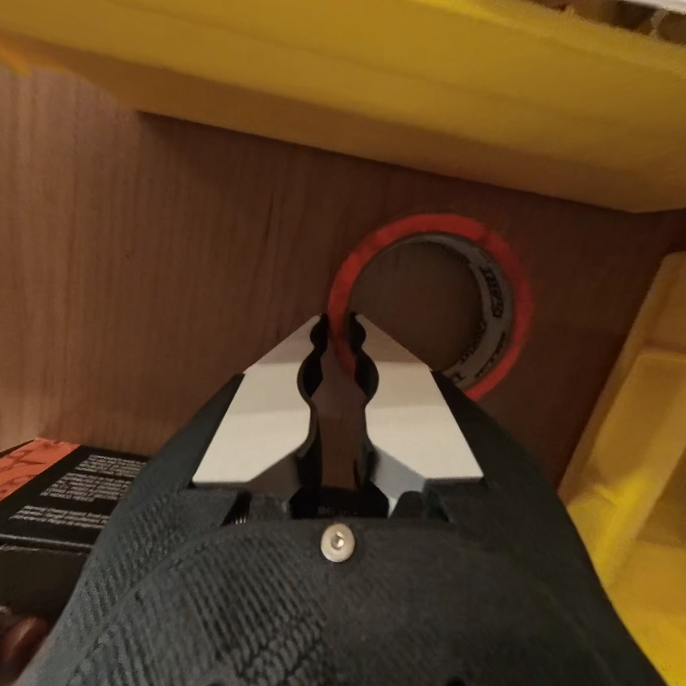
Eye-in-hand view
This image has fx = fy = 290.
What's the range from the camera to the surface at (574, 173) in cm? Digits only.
11.4

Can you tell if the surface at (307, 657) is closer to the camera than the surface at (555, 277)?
Yes

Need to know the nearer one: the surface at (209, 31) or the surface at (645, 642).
surface at (209, 31)

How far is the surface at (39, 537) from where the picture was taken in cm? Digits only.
11.0

